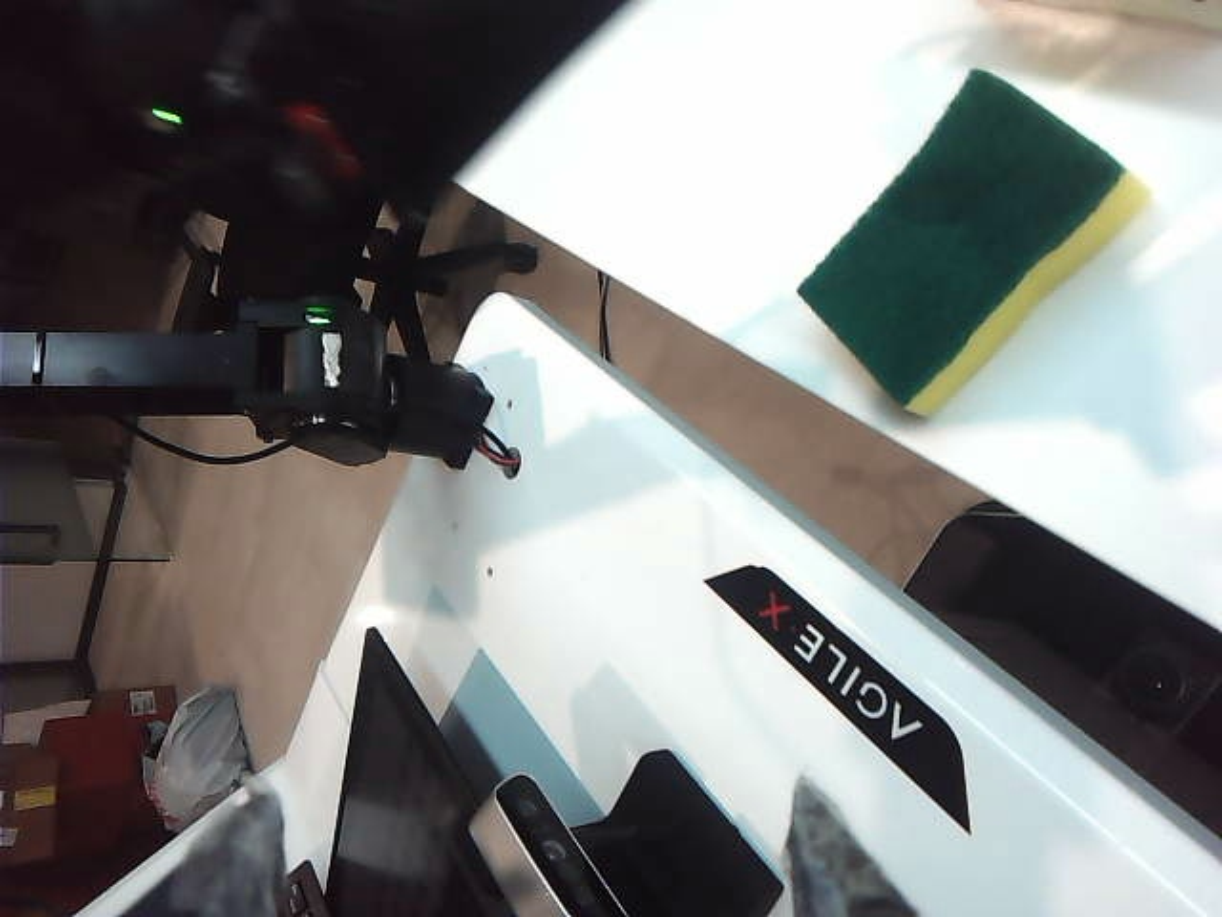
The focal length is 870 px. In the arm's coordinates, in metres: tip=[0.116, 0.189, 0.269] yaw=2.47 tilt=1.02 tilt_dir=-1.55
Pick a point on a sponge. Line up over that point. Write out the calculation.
Sponge: pixel (1007, 199)
Going straight down, the gripper lands at: (1199, 682)
Error right in the picture ≈ -0.036 m
Error up in the picture ≈ 0.158 m
Picture right, in the arm's axes = (cos(yaw), sin(yaw)) = (cos(2.47), sin(2.47)) = (-0.783, 0.622)
Picture up, in the arm's axes = (-sin(yaw), cos(yaw)) = (-0.622, -0.783)
Move = error right × picture right + error up × picture up = -0.036 × (-0.783, 0.622) + 0.158 × (-0.622, -0.783) = (-0.070, -0.146) m
Goal = tip + move = (0.116, 0.189) + (-0.070, -0.146) = (0.046, 0.043) m
Distance to move = √((-0.070)² + (-0.146)²) = 0.162 m
Already lined up (within 0.02 m)? 0.162 ≥ 0.02, so no
